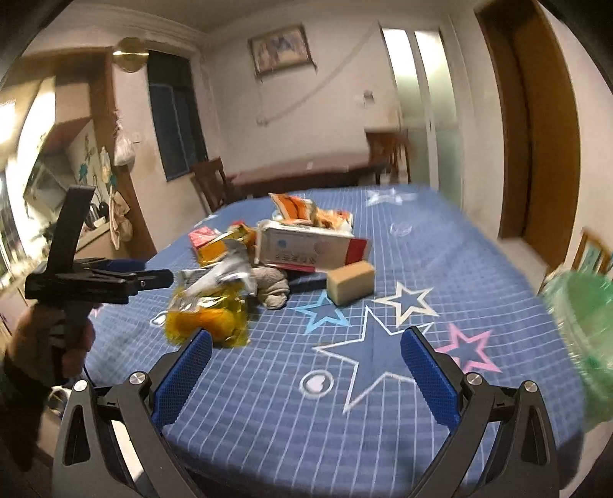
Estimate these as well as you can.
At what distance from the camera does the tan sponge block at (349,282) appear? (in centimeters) 22.8 centimeters
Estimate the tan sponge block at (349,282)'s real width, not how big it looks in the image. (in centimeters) 3.5 centimeters
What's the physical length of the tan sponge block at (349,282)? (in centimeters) 5.2 centimeters
